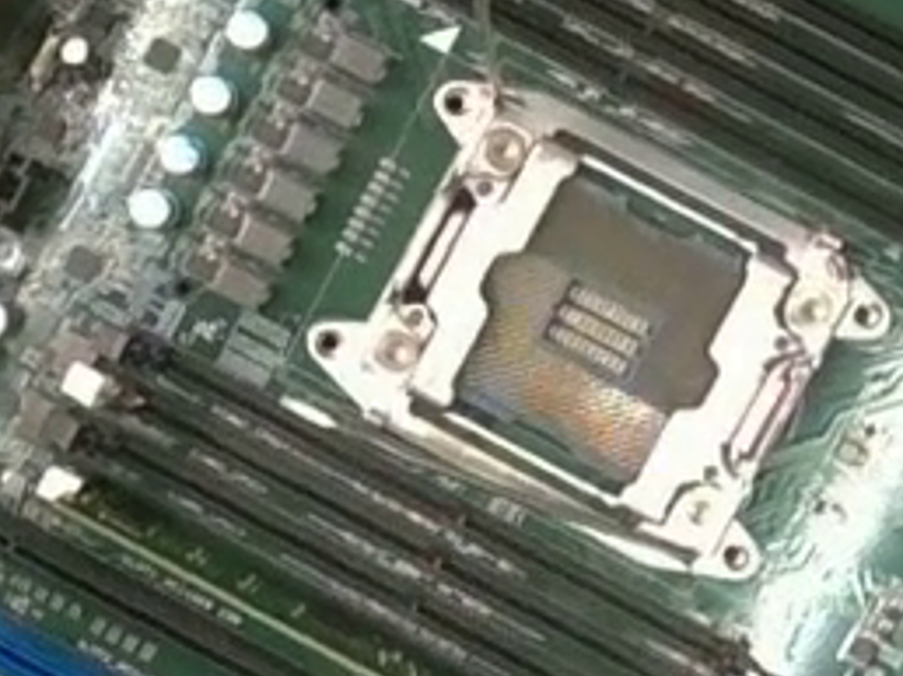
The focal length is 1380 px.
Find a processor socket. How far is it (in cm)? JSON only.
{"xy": [603, 330], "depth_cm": 28.2}
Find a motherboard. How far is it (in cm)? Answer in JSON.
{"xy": [425, 260], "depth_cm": 28.3}
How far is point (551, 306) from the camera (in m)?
0.283
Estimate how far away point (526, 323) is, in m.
0.283
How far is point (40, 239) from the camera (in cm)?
29.1
